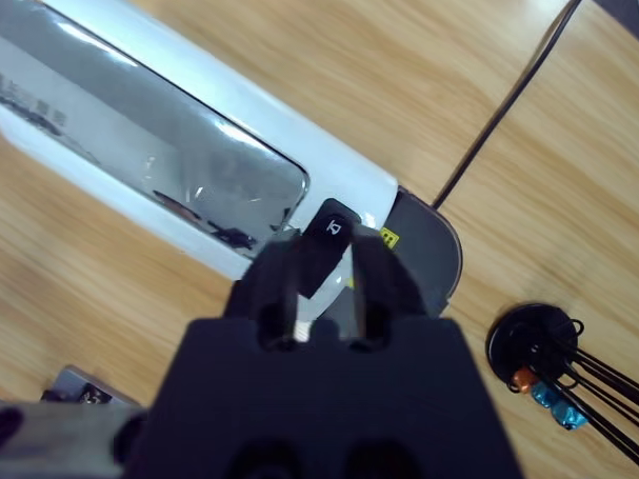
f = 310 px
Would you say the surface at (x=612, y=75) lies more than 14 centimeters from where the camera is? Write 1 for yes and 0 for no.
1
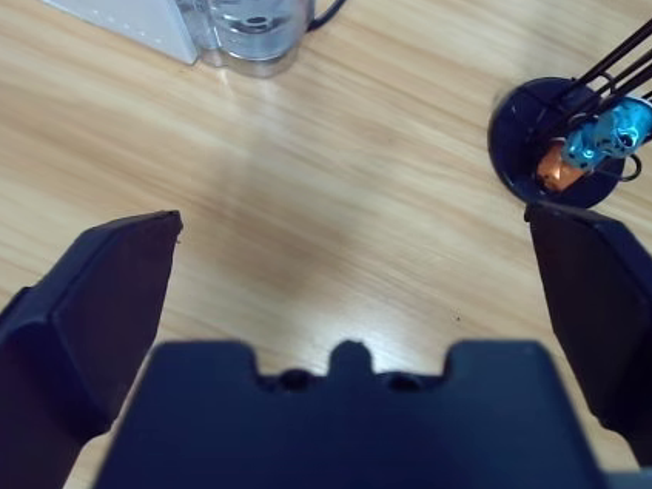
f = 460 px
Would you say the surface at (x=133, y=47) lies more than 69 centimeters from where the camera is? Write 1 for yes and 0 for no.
0
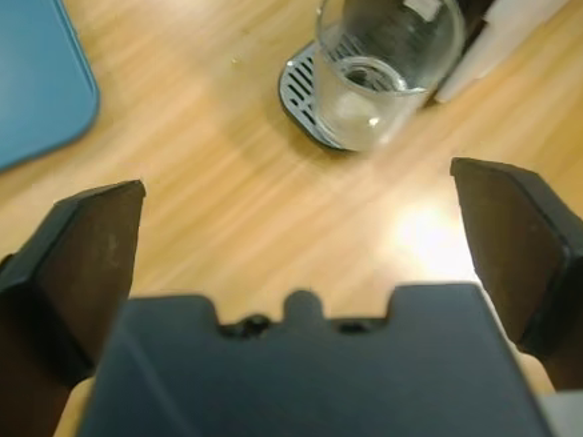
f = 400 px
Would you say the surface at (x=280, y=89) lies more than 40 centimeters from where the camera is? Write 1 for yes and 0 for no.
0
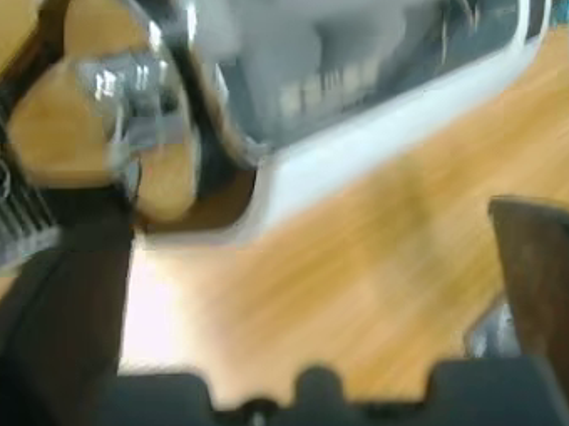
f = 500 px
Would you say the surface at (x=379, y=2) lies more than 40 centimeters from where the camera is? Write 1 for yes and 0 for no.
0
